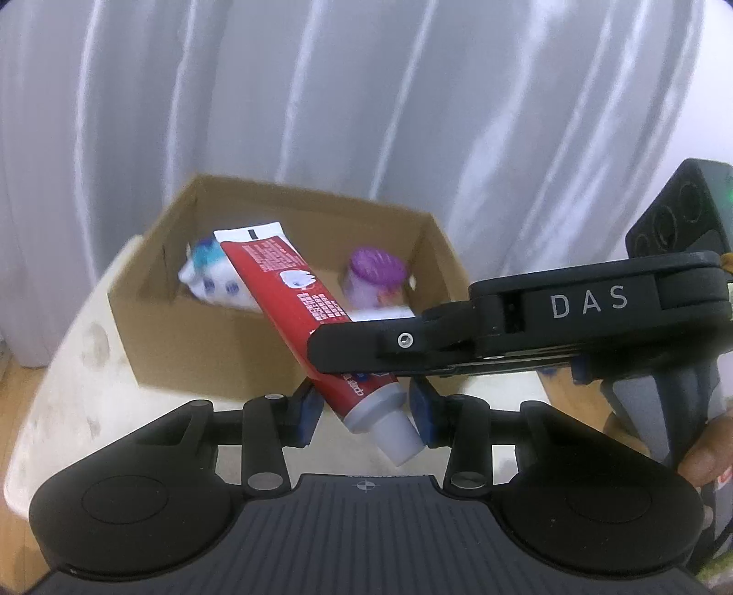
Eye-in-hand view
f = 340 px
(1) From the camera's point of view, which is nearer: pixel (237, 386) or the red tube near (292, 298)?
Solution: The red tube near (292, 298).
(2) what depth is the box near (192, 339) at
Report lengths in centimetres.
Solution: 21.1 centimetres.
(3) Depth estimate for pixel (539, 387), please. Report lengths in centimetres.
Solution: 38.7 centimetres.
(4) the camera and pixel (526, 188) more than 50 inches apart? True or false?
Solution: False.
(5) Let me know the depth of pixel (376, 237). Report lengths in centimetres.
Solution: 39.8 centimetres.
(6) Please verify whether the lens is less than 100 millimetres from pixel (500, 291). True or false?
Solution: True.
